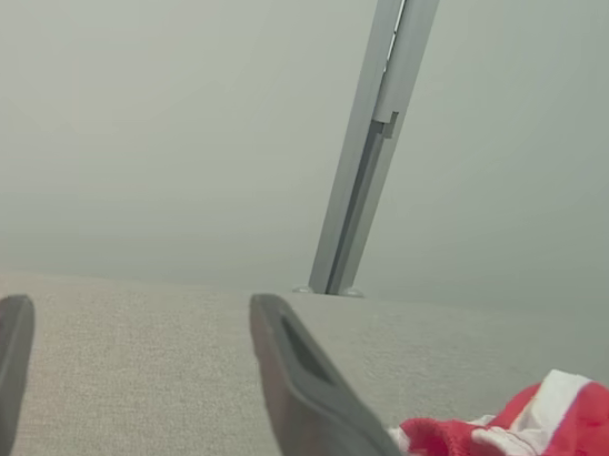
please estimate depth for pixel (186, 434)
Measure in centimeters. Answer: About 27.8 centimeters
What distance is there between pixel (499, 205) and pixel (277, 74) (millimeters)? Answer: About 362 millimeters
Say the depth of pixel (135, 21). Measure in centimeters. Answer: About 63.1 centimeters
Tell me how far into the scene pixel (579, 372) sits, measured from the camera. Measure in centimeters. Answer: About 46.2 centimeters
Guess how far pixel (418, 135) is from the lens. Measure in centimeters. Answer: About 78.4 centimeters
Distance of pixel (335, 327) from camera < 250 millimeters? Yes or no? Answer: No
